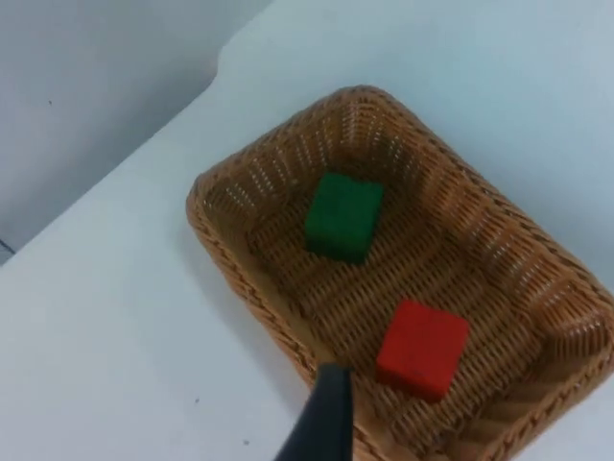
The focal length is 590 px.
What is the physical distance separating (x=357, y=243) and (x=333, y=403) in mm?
343

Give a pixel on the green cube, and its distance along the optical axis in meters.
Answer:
[343,216], 0.438 meters

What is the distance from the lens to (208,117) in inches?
22.65

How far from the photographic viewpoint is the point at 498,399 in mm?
419

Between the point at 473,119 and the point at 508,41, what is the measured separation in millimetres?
103

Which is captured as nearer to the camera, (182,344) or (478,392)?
(478,392)

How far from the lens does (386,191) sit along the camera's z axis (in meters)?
0.506

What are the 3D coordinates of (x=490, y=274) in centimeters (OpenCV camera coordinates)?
(14.0, 2.6, 45.9)

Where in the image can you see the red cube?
(421, 346)

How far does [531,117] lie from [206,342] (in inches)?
13.79

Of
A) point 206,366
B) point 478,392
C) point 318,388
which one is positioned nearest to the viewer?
point 318,388

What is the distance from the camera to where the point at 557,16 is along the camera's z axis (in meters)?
0.594

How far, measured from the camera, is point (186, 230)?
519 millimetres

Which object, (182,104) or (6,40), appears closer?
(6,40)

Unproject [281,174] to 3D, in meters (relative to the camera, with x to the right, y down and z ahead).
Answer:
(-0.025, -0.056, 0.495)

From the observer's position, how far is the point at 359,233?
43.1 cm

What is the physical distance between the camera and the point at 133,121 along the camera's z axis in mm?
582

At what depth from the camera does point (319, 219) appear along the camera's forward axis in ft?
1.440

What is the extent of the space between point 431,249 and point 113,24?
1.068ft

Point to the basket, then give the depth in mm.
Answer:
(240,260), 433 mm
